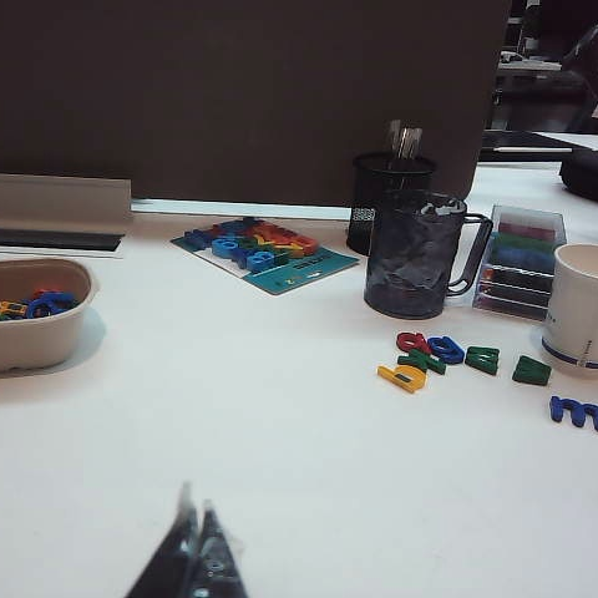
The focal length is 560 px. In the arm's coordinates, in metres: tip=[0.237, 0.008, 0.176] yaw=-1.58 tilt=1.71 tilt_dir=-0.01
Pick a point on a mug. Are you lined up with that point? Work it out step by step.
Mug: pixel (419, 224)
Going straight down, the gripper lands: below the image
Offset right in the image ~ 0.144 m
Offset up in the image ~ 0.380 m
Image right, in the arm's axes = (cos(yaw), sin(yaw)) = (cos(-1.58), sin(-1.58)) = (-0.009, -1.000)
Image up, in the arm's axes = (-sin(yaw), cos(yaw)) = (1.000, -0.009)
Move = offset right * image right + offset up * image up = 0.144 * (-0.009, -1.000) + 0.380 * (1.000, -0.009) = (0.379, -0.147) m
New position = tip + move = (0.237, 0.008) + (0.379, -0.147) = (0.616, -0.139) m
Length of the move = sqrt(0.379**2 + (-0.147)**2) = 0.407 m
Lined up (within 0.02 m)? 0.407 >= 0.02, so no
